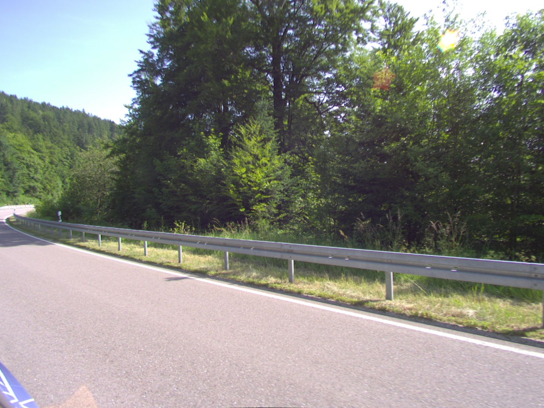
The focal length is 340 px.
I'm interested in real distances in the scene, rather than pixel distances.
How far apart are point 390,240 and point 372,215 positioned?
4.40 feet

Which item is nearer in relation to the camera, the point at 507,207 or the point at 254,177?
the point at 507,207

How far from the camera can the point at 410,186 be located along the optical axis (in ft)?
35.2

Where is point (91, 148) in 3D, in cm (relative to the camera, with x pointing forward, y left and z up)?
(6057, 3244, 975)

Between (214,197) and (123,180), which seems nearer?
(214,197)

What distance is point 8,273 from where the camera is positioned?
7.88 meters

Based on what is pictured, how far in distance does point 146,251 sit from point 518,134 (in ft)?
39.5

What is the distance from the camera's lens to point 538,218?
792 cm

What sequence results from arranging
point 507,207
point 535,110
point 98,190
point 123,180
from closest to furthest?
1. point 535,110
2. point 507,207
3. point 123,180
4. point 98,190

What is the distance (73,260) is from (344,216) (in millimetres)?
9730

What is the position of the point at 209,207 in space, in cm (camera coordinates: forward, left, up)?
(1681, 310, -18)

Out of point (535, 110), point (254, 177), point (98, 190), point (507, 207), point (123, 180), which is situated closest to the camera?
point (535, 110)

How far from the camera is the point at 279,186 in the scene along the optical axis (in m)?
14.9

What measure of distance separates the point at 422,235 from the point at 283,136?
12.8 m

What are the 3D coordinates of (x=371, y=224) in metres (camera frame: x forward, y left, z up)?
(12.17, -3.55, -0.71)

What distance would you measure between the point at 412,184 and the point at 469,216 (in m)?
1.96

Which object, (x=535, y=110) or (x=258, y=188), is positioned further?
(x=258, y=188)

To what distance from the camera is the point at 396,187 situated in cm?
1102

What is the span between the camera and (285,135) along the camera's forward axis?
21.5 meters

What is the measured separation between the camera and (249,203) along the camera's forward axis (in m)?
15.3

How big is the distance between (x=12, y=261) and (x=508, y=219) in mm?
13986

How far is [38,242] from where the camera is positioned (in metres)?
15.6

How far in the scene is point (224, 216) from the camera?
16174 mm
